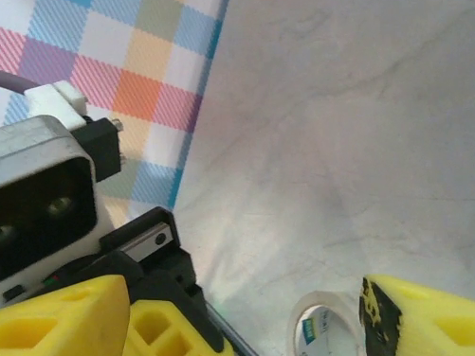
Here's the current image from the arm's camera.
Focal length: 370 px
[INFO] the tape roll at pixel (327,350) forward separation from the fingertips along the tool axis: 0.190m
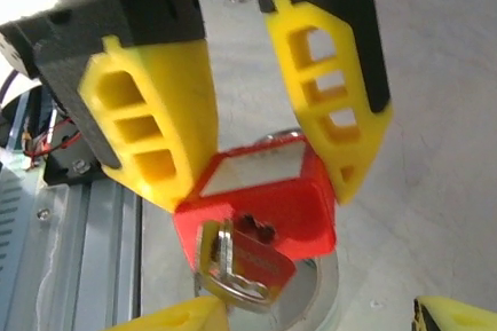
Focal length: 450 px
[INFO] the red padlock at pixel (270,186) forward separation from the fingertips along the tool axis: 0.028m
